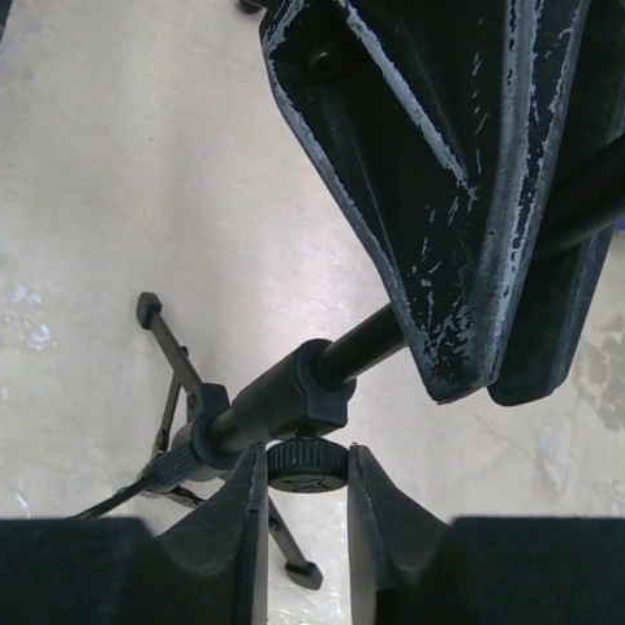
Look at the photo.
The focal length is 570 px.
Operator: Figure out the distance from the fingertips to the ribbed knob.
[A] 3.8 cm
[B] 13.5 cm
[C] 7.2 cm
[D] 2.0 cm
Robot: [D] 2.0 cm
